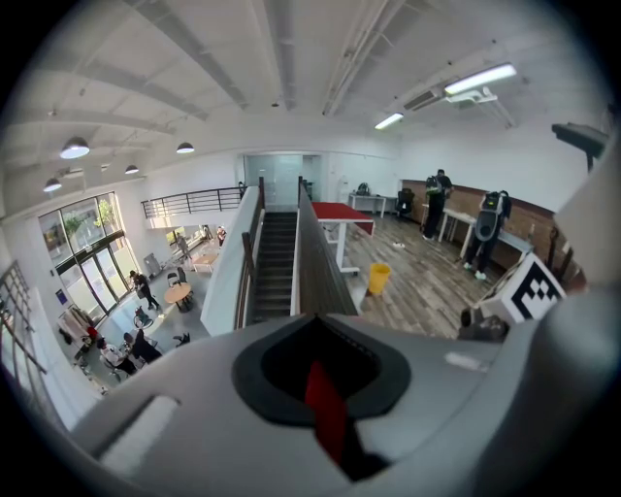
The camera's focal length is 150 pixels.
Which lies at the greater depth: the spot at pixel [375, 172] or the spot at pixel [278, 266]? Answer in JSON.
Answer: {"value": "spot at pixel [375, 172]"}
Which lies at the greater depth: the spot at pixel [361, 263] or the spot at pixel [356, 137]? Answer in JSON.
Answer: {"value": "spot at pixel [356, 137]"}
Which lies at the greater depth: the spot at pixel [255, 286] or the spot at pixel [274, 149]? Answer in JSON.
Answer: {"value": "spot at pixel [274, 149]"}
What distance is the spot at pixel [177, 233] from the camera at in metres? Answer in JSON.
Answer: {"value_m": 5.93}
